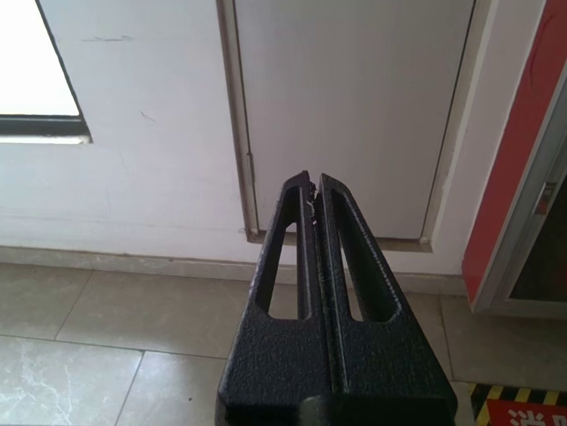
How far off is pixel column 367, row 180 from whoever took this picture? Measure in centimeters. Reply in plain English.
Looking through the camera, pixel column 367, row 180 is about 122.7 centimeters away.
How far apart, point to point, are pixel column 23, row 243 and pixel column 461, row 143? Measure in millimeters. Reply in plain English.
Taking depth into account, pixel column 23, row 243 and pixel column 461, row 143 are 1475 millimeters apart.
